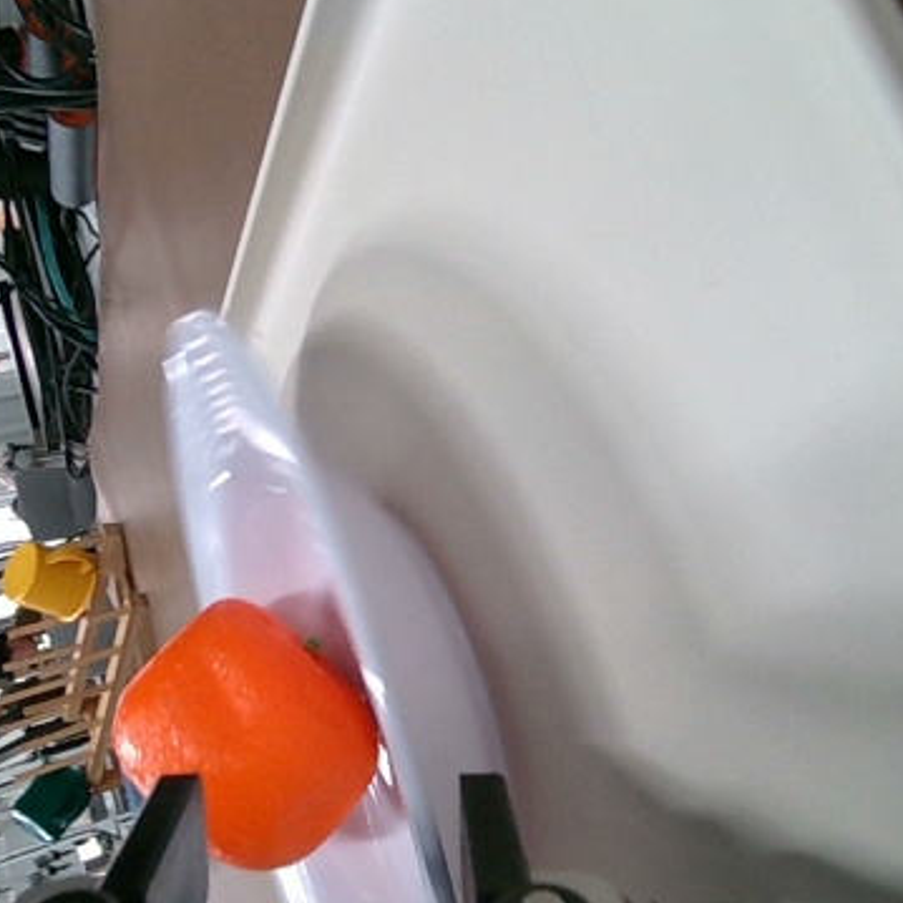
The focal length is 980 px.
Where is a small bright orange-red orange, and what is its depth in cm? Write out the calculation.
Location: (240, 708)
Opposite edges: (156, 654), (341, 824)
Size in pixels = sqrt((341 - 156)^2 + (824 - 654)^2) = 251 px
Physical size: about 5.5 cm
Distance from the camera = focal length * physical size / size in pixels = 980 * 5.5 / 251 = 21.5 cm
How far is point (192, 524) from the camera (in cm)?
29.0
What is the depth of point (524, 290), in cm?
16.4
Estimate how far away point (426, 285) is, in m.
0.199
